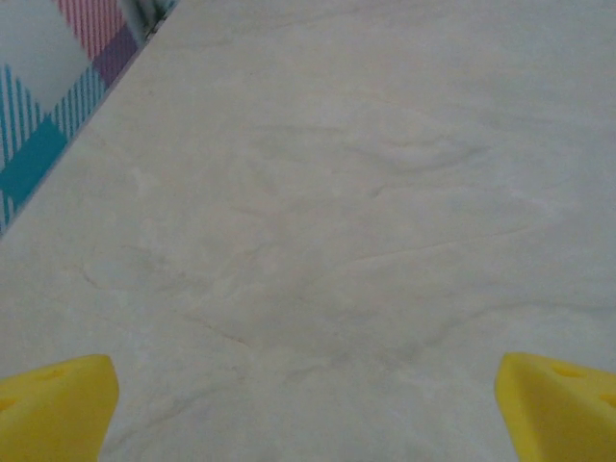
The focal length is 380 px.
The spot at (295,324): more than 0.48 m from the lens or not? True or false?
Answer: false
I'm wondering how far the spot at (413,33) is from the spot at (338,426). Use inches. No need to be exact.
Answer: about 13 in
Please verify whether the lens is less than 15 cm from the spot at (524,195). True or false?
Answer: false
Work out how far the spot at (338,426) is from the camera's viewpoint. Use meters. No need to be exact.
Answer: about 0.18 m
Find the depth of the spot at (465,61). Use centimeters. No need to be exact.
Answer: about 32 cm
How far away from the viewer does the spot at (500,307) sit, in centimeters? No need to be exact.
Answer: about 20 cm
